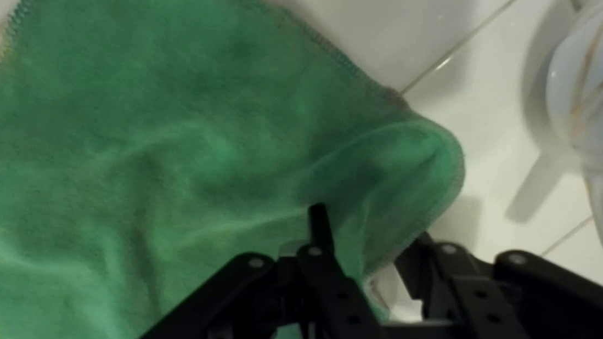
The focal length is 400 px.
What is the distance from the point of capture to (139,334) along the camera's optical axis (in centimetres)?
17.5

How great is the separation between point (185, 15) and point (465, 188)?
144mm

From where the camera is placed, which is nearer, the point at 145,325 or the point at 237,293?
the point at 237,293

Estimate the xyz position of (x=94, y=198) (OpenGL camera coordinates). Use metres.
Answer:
(-0.082, -0.012, -0.157)

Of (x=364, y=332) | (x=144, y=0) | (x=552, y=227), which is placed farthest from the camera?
(x=552, y=227)

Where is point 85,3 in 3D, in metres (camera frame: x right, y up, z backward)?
(-0.076, 0.059, -0.142)

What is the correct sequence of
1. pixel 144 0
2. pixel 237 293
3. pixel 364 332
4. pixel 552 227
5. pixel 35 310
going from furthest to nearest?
pixel 552 227 → pixel 35 310 → pixel 144 0 → pixel 237 293 → pixel 364 332

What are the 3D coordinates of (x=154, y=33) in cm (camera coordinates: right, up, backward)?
(-5.4, 5.0, -14.8)

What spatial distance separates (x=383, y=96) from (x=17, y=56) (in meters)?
0.14

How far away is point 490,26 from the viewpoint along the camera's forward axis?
0.17m

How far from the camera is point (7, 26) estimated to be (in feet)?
0.46

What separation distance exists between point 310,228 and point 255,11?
8.5 centimetres

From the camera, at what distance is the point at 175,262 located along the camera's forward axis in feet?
0.56

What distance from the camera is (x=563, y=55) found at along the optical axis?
0.16 m

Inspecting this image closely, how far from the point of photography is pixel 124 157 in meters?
0.15

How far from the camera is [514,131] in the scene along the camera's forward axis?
18.8 cm

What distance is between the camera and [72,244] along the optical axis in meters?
0.16

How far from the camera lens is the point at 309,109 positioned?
169 mm

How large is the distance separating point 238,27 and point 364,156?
70mm

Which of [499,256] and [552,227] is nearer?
[499,256]

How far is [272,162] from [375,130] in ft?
0.14

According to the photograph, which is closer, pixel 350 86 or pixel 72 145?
pixel 72 145

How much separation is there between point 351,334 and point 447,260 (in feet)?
0.17
